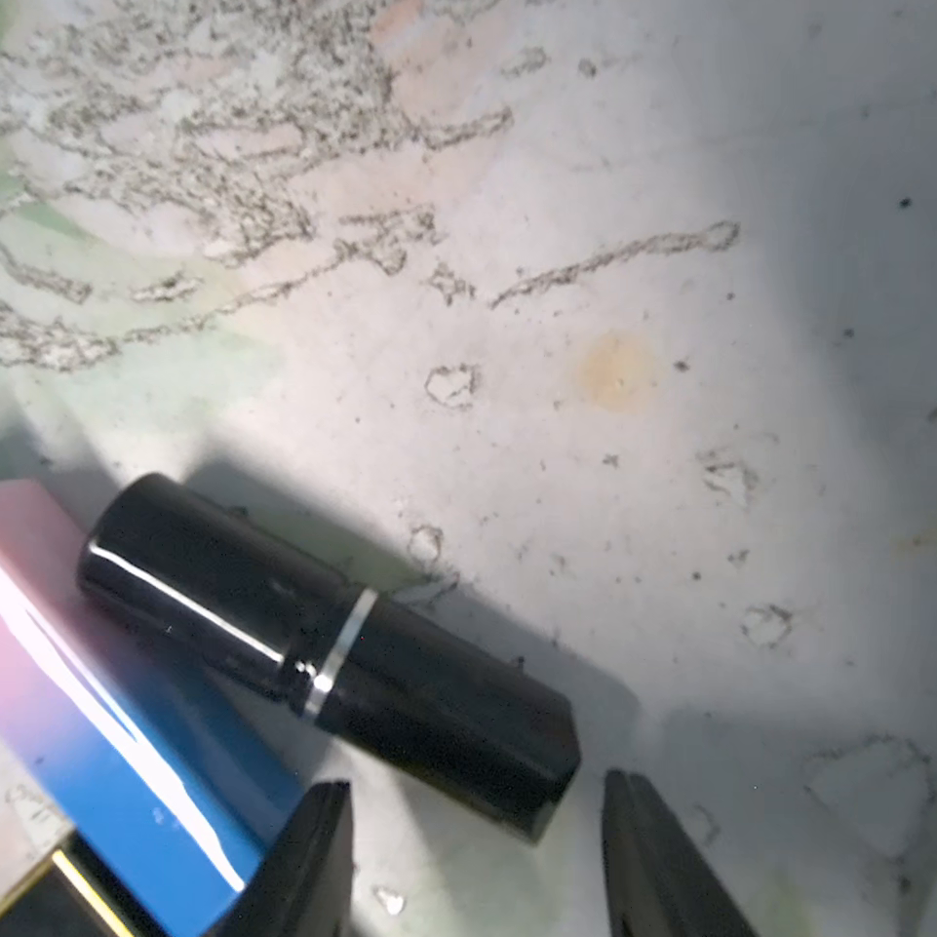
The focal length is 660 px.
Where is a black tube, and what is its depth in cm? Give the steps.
Location: (189, 573)
Opposite edges: (98, 522), (569, 781)
Span in the image = sqrt((569 - 98)**2 + (781 - 522)**2) = 538 px
Physical span ~ 7.7 cm
Depth = focal length * physical span / span in the image = 660 * 7.7 / 538 = 9.4 cm
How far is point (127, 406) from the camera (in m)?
0.111
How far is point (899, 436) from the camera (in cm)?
10.6
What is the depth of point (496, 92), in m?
0.106
